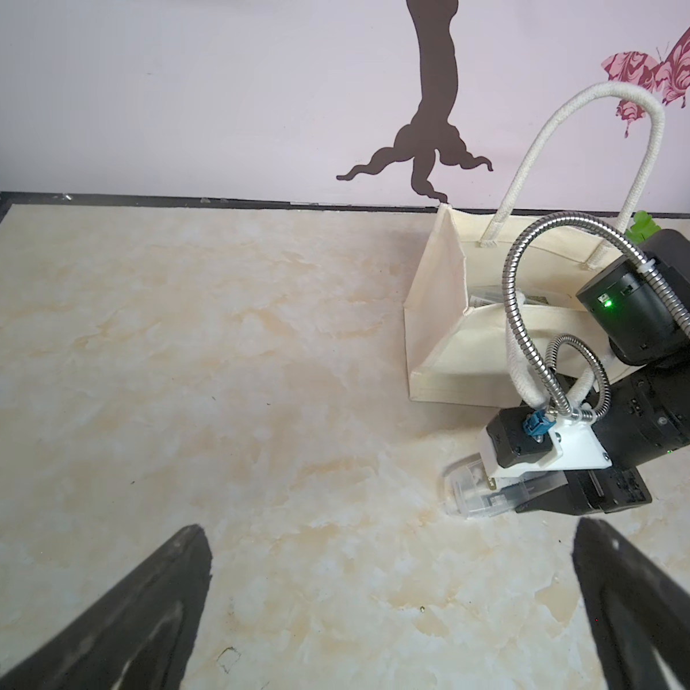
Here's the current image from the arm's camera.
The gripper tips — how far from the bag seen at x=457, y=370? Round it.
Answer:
Approximately 29 cm
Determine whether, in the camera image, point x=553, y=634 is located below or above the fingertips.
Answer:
Below
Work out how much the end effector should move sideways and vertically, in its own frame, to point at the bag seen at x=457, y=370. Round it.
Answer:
Right by 7 cm / down by 11 cm
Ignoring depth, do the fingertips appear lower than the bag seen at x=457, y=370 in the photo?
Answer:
Yes
